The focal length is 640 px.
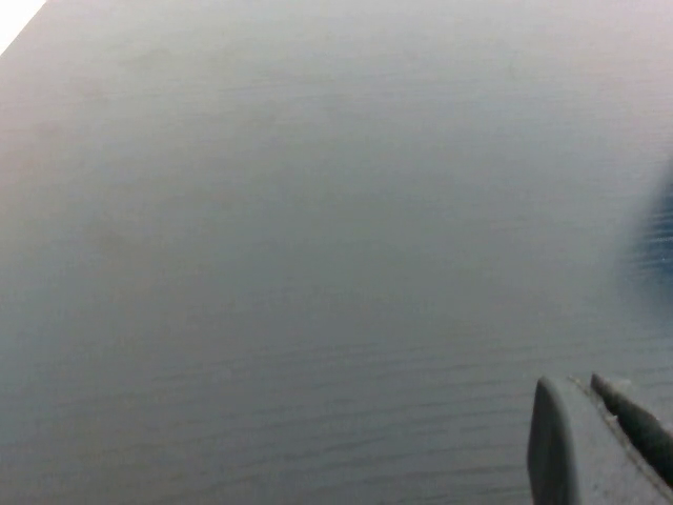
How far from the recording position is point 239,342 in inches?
6.83

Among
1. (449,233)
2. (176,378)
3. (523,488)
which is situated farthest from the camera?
(449,233)

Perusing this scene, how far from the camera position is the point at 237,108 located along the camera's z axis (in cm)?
28.4

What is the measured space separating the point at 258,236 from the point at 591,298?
104 millimetres

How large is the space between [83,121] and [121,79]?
0.044 metres

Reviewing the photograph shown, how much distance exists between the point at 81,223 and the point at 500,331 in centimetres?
14.3

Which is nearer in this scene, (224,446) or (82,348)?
(224,446)

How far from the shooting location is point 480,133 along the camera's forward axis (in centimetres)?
25.9

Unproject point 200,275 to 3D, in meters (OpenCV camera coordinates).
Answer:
(-0.043, 0.005, 0.196)

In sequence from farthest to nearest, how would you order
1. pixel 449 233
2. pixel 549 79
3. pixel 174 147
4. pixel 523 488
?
1. pixel 549 79
2. pixel 174 147
3. pixel 449 233
4. pixel 523 488

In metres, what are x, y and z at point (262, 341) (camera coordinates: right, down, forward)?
(-0.021, 0.022, 0.174)

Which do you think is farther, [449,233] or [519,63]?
[519,63]

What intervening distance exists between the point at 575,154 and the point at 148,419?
179 millimetres

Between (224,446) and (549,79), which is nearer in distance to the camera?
(224,446)

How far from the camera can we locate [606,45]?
32.3cm

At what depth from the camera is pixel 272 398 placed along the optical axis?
0.520 ft

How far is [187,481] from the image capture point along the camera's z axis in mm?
141

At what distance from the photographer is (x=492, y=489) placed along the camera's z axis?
13.8cm

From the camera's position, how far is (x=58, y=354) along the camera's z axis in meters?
0.173

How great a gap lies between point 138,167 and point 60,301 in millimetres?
75

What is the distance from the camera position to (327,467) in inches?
5.62

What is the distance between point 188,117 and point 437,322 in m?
0.160

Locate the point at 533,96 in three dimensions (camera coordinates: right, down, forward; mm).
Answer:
(85, -71, 282)
